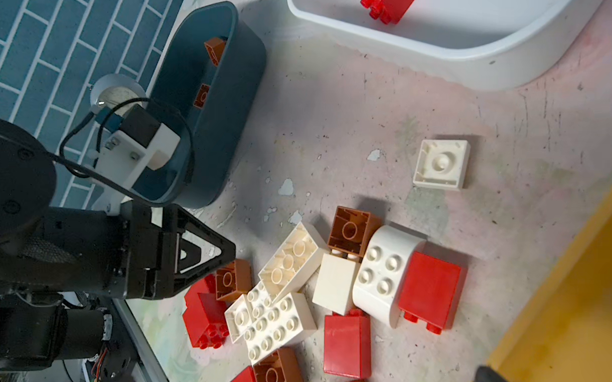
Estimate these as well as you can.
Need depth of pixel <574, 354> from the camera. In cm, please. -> 17.9
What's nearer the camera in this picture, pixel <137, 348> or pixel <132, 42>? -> pixel <137, 348>
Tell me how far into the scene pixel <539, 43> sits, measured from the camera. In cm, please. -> 18.8
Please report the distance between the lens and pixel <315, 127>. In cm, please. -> 34.7
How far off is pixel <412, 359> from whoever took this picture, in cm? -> 23.1
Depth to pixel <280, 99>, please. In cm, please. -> 39.4
